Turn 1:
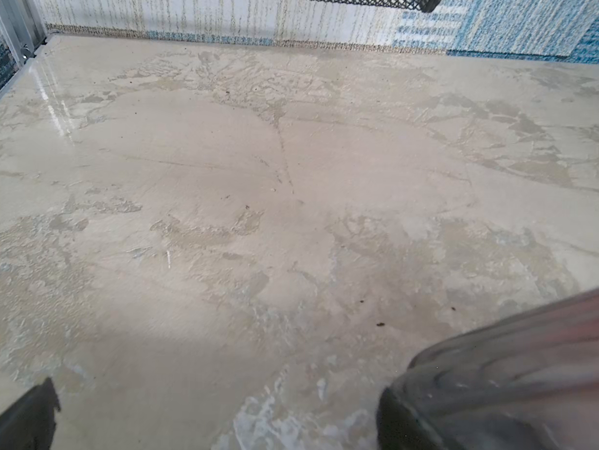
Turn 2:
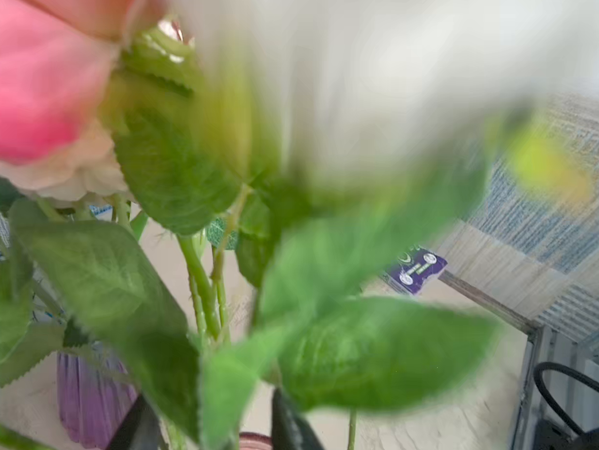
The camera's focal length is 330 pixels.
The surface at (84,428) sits 30.6 centimetres from the camera.
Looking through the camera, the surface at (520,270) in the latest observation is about 72.2 centimetres away.
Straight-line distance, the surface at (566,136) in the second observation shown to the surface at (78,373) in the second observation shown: 72.9 centimetres.
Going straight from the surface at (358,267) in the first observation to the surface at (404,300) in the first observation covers 2.8 centimetres.
